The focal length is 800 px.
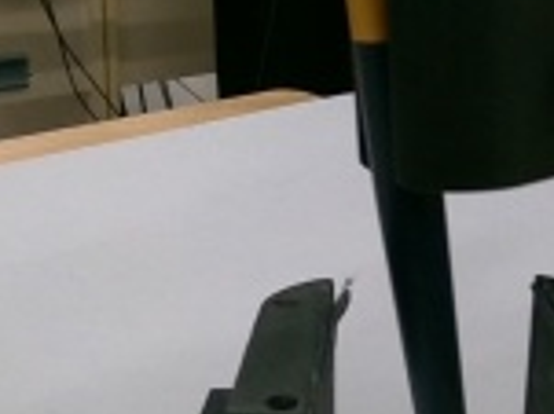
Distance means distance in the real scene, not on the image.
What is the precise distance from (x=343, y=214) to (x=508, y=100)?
13.62 inches

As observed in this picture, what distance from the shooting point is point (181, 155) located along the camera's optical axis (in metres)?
0.502

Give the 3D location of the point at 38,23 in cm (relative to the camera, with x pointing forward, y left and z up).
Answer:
(160.2, 44.4, 34.0)

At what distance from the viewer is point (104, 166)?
0.476 m

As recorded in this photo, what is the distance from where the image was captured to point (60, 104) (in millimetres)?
1696

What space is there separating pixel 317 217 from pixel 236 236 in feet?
0.157

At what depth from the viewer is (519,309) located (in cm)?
33.6

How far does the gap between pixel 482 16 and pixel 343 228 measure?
1.093 ft

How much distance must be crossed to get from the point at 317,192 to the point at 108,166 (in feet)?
0.402

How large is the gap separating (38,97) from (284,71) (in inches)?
19.29

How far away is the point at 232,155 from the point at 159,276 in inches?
6.65

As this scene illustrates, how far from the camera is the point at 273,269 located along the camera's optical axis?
1.192ft

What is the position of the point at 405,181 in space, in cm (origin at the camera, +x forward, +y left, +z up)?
(8.4, -1.4, 0.3)

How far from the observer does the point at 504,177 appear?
8.1 cm

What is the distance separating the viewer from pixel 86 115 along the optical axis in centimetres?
174.1

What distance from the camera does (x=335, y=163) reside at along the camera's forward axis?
0.502 meters

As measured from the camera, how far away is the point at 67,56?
1660mm

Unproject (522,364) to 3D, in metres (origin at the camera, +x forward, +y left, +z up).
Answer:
(0.296, -0.095, -0.061)
